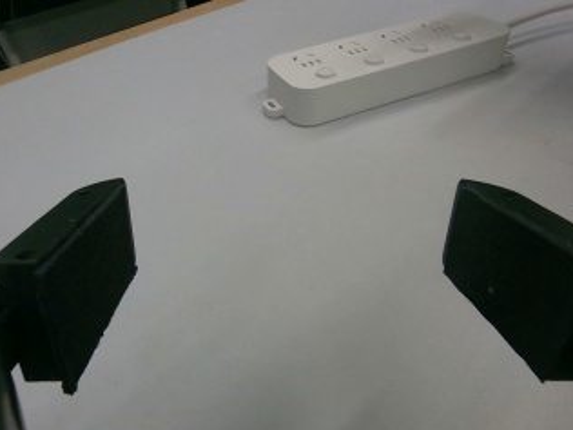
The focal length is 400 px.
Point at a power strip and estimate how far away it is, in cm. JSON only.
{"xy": [345, 77], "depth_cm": 28.6}
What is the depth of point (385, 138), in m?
0.282
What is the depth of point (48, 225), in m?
0.079
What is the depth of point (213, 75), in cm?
38.1
